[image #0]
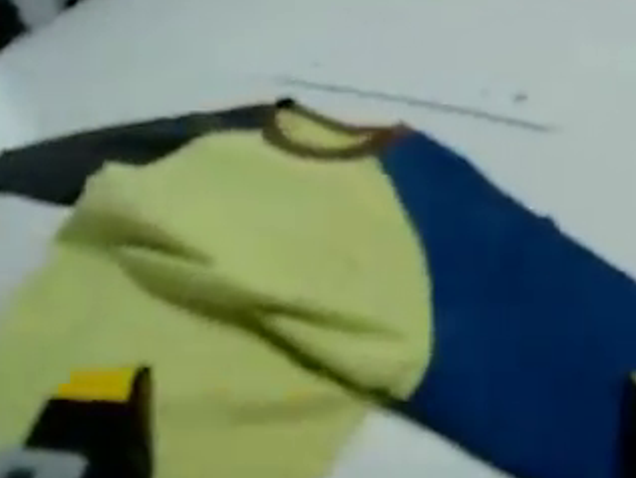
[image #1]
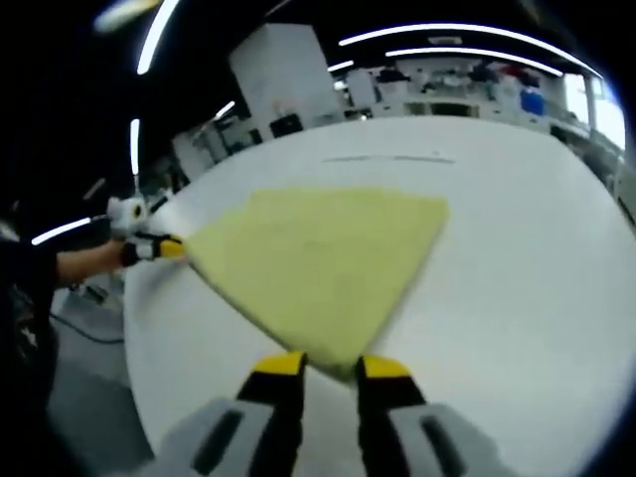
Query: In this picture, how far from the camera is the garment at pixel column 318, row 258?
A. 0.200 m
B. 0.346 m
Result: A
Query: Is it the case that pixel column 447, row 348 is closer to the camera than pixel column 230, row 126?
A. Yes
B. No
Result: A
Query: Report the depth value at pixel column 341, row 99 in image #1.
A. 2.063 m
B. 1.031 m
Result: A
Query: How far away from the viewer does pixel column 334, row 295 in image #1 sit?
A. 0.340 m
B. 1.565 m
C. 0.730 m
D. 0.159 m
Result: D
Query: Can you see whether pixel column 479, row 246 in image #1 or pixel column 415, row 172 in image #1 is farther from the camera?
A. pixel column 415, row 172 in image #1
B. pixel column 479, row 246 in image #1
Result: A
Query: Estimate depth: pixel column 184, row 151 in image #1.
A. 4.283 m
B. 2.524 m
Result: A
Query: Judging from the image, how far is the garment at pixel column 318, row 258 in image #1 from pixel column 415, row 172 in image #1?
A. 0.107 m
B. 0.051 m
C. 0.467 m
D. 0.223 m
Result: D
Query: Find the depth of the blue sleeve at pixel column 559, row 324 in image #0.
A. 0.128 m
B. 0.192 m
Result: B
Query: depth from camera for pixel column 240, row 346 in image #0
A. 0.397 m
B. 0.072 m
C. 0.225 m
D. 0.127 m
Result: C
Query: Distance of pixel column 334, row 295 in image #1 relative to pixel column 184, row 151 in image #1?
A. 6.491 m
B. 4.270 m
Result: A
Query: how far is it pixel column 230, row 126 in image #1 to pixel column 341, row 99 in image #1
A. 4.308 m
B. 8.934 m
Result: A
